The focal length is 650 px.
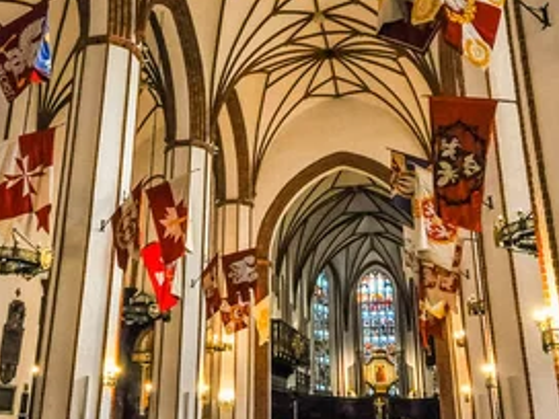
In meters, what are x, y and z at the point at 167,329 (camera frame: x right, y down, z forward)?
(-2.90, 3.07, 16.70)

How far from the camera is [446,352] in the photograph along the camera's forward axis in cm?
2380

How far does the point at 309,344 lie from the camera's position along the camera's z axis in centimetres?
3753

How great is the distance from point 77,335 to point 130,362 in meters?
11.7

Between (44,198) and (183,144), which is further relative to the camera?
(183,144)

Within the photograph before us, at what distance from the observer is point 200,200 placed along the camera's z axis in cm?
1781

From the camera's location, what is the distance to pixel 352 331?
42844mm

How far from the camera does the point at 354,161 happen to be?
25775 mm

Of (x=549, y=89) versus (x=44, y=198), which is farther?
(x=44, y=198)

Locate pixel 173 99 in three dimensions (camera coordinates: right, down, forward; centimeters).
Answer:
(-304, -314, 1833)

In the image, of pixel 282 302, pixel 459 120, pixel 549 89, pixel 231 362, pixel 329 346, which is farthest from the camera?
pixel 329 346

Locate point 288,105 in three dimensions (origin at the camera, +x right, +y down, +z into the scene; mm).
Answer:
(308, -3913, 24405)

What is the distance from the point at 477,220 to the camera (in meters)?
8.55

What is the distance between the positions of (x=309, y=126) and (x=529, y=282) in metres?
16.7

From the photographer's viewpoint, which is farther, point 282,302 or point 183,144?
point 282,302

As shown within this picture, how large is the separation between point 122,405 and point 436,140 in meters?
17.2

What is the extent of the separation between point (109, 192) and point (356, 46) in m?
12.3

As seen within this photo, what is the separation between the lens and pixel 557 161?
630 cm

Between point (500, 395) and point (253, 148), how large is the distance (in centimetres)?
1383

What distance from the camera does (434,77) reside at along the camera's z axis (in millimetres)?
18529

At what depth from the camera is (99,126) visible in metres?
12.3

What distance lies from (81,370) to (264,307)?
364 inches

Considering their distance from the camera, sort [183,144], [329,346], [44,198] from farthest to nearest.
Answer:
[329,346]
[183,144]
[44,198]
